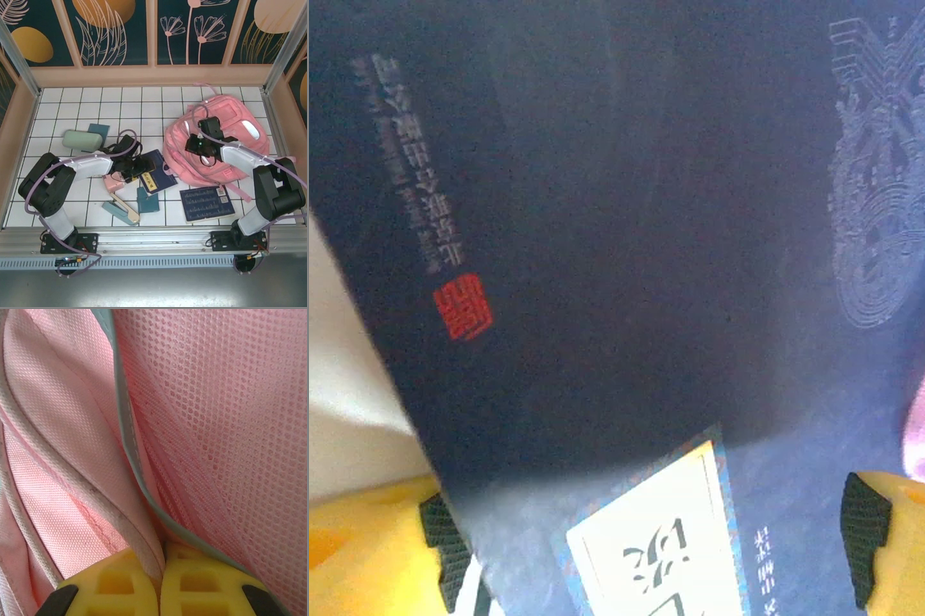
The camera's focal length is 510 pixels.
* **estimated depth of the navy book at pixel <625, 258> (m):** 0.080
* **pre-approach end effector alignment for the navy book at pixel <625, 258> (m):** 0.005 left / 0.044 up
